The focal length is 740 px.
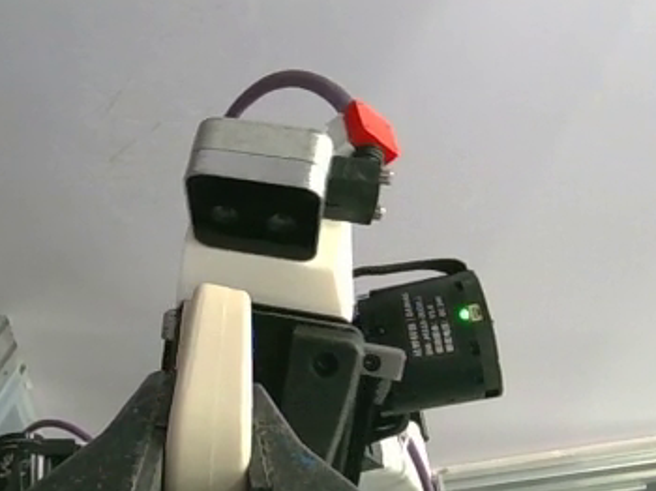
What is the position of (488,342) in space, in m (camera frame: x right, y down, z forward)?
(0.064, 0.040, 0.308)

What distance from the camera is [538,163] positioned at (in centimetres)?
74.0

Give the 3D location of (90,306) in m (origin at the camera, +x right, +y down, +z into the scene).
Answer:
(-0.256, 0.065, 0.767)

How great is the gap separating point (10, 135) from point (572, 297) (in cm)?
59.2

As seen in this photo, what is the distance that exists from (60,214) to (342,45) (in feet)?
1.05

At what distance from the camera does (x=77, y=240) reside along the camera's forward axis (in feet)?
2.41

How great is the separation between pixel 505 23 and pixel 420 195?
0.17 meters

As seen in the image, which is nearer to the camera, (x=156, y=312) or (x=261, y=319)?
(x=261, y=319)

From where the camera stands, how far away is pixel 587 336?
82.3 cm

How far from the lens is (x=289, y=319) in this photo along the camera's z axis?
0.23 m

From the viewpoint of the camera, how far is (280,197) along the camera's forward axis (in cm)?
21.9

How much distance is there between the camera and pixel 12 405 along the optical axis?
0.75 m

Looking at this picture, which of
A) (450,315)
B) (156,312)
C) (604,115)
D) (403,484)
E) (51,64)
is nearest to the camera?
(450,315)

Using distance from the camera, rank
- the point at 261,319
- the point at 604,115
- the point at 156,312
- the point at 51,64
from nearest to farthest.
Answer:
the point at 261,319 < the point at 51,64 < the point at 604,115 < the point at 156,312

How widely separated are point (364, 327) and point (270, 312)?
8.8 cm

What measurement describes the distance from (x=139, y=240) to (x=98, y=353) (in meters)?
0.15

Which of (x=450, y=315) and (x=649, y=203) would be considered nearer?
(x=450, y=315)

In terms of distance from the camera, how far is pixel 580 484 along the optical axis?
0.86 m

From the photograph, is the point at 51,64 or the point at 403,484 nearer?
the point at 403,484

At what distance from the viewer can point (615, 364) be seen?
84.0 centimetres

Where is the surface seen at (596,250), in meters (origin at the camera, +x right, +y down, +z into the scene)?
(0.265, 0.007, 0.782)

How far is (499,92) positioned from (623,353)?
1.072 ft

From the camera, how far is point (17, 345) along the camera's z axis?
30.72 inches
